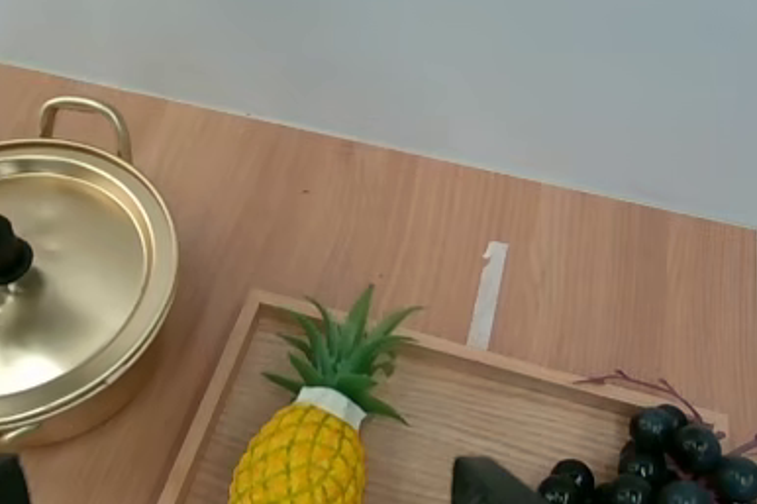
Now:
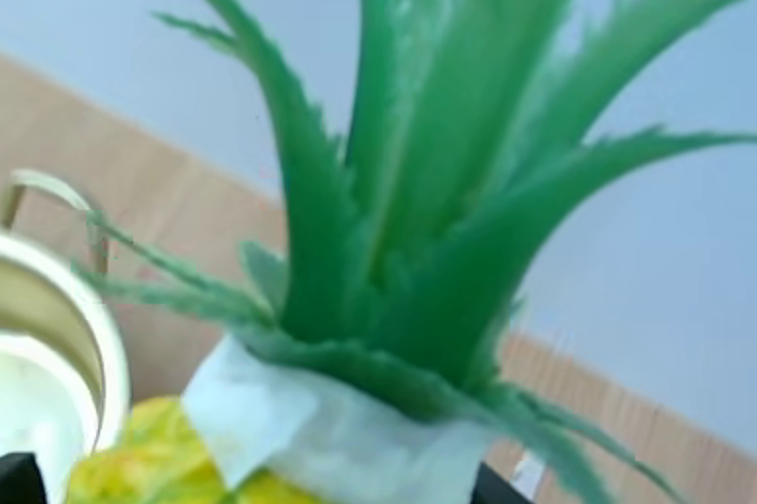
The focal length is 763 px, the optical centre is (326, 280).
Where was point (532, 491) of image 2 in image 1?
[501, 266]
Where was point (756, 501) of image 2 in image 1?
[674, 238]
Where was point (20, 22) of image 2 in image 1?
[7, 25]
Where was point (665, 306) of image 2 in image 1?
[560, 93]
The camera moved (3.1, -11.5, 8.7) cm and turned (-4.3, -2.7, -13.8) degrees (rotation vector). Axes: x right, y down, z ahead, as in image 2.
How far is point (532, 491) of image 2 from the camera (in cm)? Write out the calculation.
Same point in image 1: (501, 266)
Lens distortion: small
Without the rotation = (501, 266) rotated by (4.3, 2.7, 13.8) degrees = (545, 256)
Parallax in y = 256 - 491 = -235 px
Pixels from centre = 256 - 280 = -24 px
Depth = (focal length * move down - pixels from centre * move ahead) / parallax = (763 * (-11.5) - (-24) * 8.7) / (-235) = (-8774.5 - (-208.8)) / (-235) = -8565.7 / (-235) = 36.4 cm
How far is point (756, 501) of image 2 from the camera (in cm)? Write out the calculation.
Same point in image 1: (674, 238)
Lens distortion: small
Without the rotation = (674, 238) rotated by (4.3, 2.7, 13.8) degrees = (726, 270)
Parallax in y = 270 - 501 = -231 px
Pixels from centre = 270 - 280 = -10 px
Depth = (focal length * move down - pixels from centre * move ahead) / parallax = (763 * (-11.5) - (-10) * 8.7) / (-231) = (-8774.5 - (-87)) / (-231) = -8687.5 / (-231) = 37.6 cm
